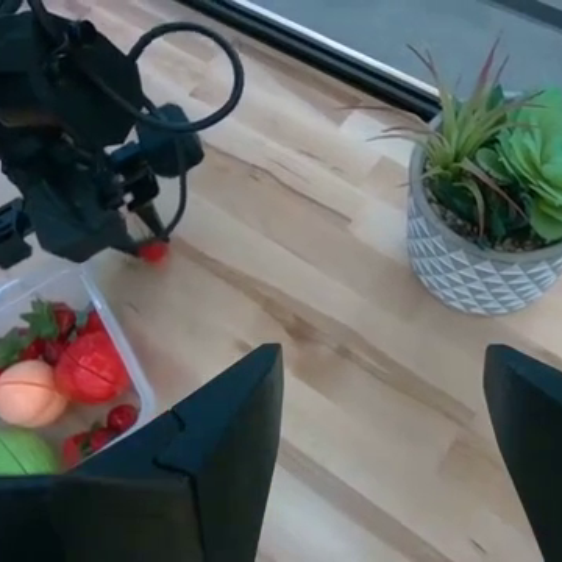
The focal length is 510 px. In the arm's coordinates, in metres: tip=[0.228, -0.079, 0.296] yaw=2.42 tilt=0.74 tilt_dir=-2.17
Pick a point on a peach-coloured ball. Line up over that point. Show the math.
Peach-coloured ball: pixel (30, 405)
Spot straight below the gripper: (409, 448)
Error right in the image ≈ -0.281 m
Error up in the image ≈ 0.029 m
Image right, in the arm's axes = (cos(yaw), sin(yaw)) = (cos(2.42), sin(2.42)) = (-0.751, 0.661)
Image up, in the arm's axes = (-sin(yaw), cos(yaw)) = (-0.661, -0.751)
Move = error right × image right + error up × image up = -0.281 × (-0.751, 0.661) + 0.029 × (-0.661, -0.751) = (0.192, -0.208) m
Goal = tip + move = (0.228, -0.079) + (0.192, -0.208) = (0.420, -0.287) m
Length of the move = √(0.192² + (-0.208)²) = 0.283 m
Lined up to begin with (within 0.02 m)? 0.283 ≥ 0.02, so no
